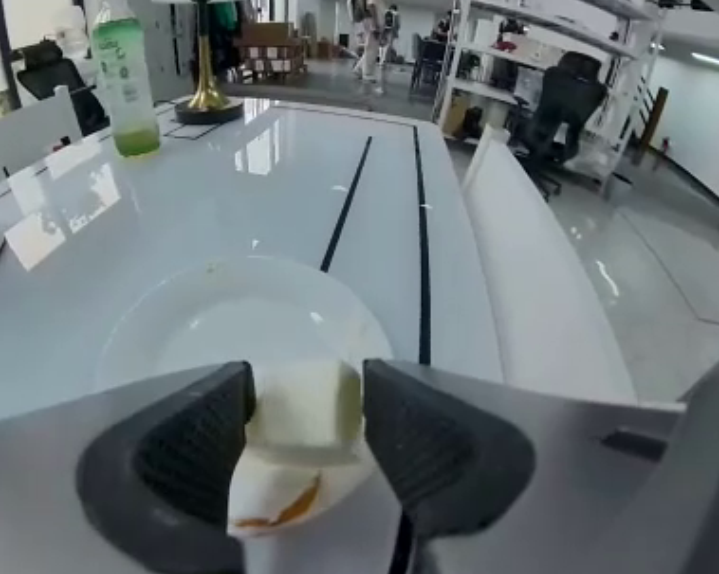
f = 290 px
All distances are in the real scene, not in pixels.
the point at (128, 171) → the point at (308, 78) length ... 445.8 cm
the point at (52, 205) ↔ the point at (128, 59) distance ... 18.2 cm
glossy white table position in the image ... (315, 169)
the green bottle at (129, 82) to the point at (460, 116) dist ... 280.0 cm
